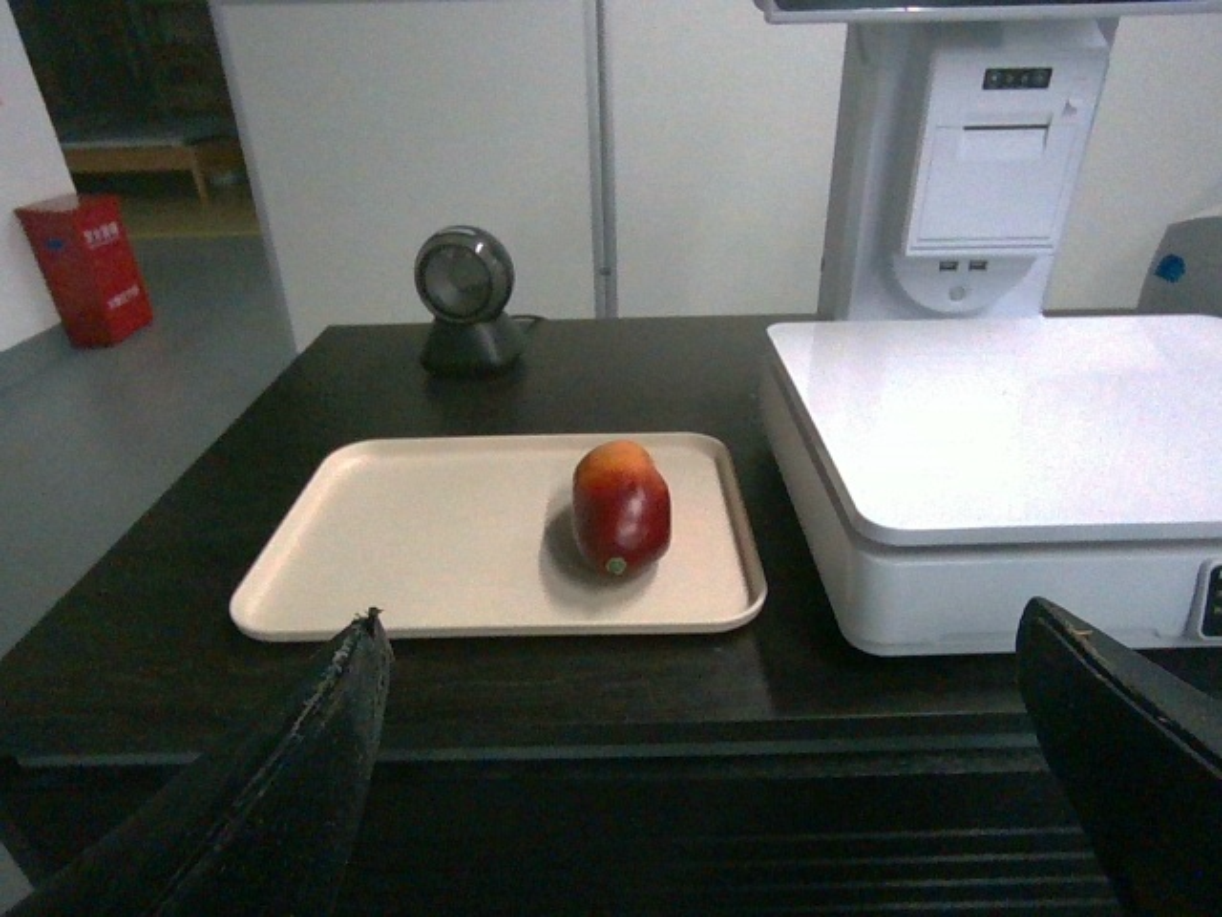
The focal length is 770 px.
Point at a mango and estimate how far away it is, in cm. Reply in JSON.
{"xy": [623, 509], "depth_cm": 43.1}
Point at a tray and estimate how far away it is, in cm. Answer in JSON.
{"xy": [419, 535], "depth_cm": 49.8}
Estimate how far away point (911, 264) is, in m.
0.616
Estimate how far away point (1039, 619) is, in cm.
9.5
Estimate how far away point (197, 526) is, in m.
0.518
